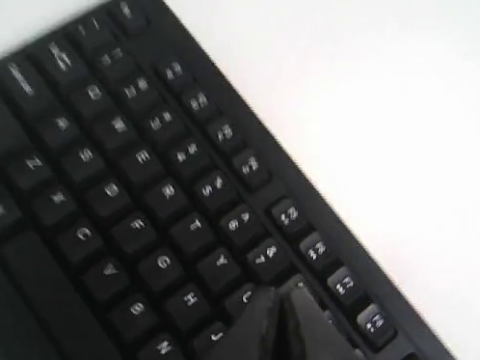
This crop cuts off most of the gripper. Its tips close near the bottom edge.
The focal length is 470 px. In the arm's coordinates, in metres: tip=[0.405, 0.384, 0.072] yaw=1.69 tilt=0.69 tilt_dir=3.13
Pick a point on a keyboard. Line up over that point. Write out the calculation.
Keyboard: pixel (134, 202)
Spot straight below the gripper: (253, 355)
Gap right in the image ≈ -0.052 m
Gap up in the image ≈ 0.062 m
Image right, in the arm's axes = (cos(yaw), sin(yaw)) = (cos(1.69), sin(1.69)) = (-0.119, 0.993)
Image up, in the arm's axes = (-sin(yaw), cos(yaw)) = (-0.993, -0.119)
Move = gap right × image right + gap up × image up = -0.052 × (-0.119, 0.993) + 0.062 × (-0.993, -0.119) = (-0.055, -0.059) m
New position = tip + move = (0.405, 0.384) + (-0.055, -0.059) = (0.350, 0.325) m
Length of the move = √((-0.055)² + (-0.059)²) = 0.081 m
Already lined up (within 0.02 m)? 0.081 ≥ 0.02, so no
